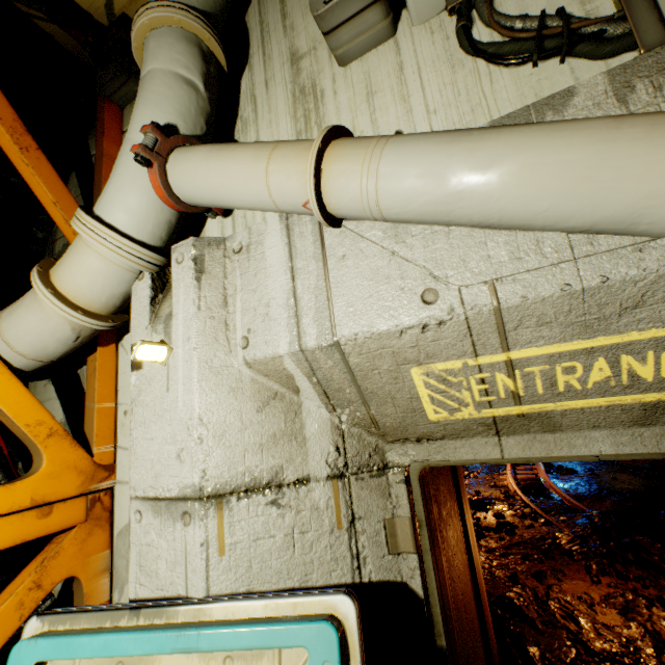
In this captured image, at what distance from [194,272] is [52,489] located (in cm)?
195

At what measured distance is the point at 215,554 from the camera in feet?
5.81

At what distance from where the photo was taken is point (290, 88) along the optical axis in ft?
8.30

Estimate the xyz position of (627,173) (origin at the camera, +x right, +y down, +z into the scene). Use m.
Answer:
(0.87, -0.47, 0.98)

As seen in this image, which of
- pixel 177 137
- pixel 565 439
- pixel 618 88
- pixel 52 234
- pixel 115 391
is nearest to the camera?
pixel 618 88

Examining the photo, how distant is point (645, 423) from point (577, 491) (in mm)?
8408

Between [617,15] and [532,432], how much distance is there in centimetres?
203

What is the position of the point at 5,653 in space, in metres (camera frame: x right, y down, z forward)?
(-2.61, 2.56, 2.66)

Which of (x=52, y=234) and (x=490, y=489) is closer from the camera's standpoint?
(x=52, y=234)

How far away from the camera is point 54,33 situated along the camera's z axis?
3609mm

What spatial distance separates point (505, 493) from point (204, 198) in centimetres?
949

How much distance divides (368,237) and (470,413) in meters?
1.06

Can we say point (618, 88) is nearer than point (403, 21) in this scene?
Yes

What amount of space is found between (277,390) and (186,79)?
2.15 metres

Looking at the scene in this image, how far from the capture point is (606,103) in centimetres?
132

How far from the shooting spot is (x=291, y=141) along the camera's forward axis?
5.56 ft

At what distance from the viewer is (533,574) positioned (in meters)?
4.70

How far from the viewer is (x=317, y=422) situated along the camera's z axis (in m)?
2.02

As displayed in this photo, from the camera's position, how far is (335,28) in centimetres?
207

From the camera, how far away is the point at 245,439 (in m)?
1.93

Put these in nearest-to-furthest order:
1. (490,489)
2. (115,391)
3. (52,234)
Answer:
(115,391)
(52,234)
(490,489)

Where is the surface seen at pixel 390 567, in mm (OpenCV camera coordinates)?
(330, 1347, 1902)

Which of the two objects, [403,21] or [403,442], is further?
[403,21]
